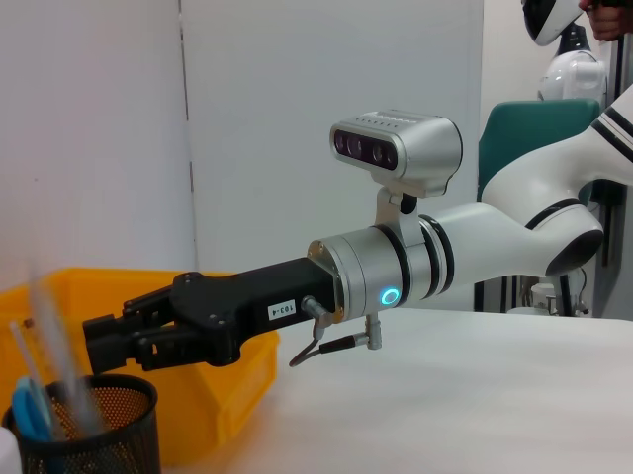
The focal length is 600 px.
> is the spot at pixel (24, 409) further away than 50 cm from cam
no
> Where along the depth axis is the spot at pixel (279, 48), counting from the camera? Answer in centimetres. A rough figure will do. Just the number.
81
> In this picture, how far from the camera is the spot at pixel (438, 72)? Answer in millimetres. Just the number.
775
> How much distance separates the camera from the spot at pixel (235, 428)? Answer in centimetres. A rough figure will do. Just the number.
45
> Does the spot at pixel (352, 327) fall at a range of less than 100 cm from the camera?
yes
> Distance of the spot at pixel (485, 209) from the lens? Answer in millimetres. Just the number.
448
